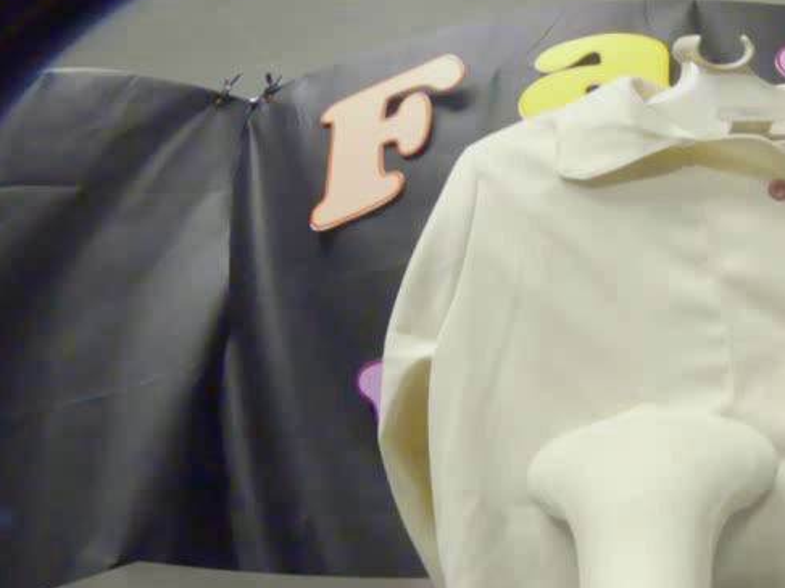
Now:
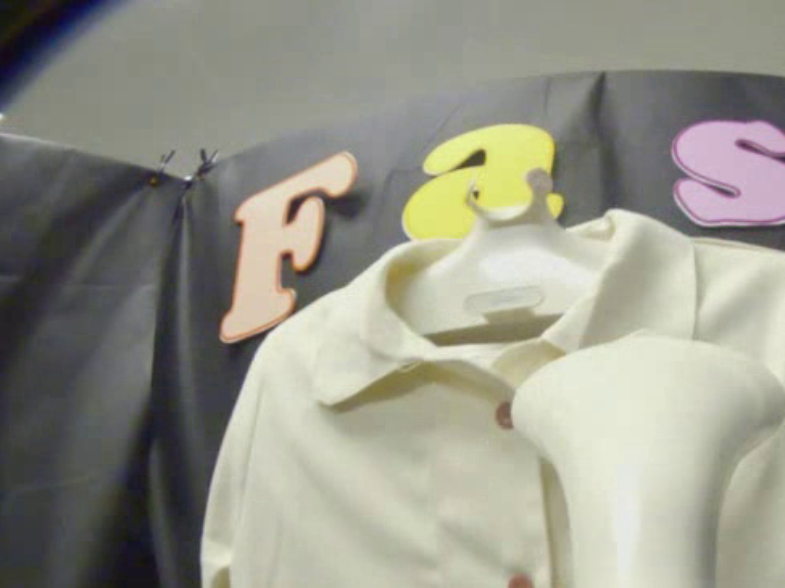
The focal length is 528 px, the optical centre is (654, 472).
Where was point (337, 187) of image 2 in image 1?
[444, 83]
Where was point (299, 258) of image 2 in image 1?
[405, 145]
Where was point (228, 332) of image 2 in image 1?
[319, 220]
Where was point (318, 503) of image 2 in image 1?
[578, 266]
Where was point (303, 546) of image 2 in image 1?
[557, 311]
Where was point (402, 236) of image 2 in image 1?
[518, 123]
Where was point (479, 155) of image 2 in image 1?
[593, 56]
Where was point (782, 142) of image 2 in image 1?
out of view
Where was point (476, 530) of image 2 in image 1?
[773, 283]
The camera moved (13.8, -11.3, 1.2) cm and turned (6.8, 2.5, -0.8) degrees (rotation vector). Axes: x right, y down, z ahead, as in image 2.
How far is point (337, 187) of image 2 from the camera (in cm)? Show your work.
In image 1: (444, 83)
Lens distortion: too large to triangulate
Depth by eye ≈ 57.0 cm
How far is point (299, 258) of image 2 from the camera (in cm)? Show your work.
In image 1: (405, 145)
Lens distortion: too large to triangulate
Depth by eye ≈ 57.8 cm
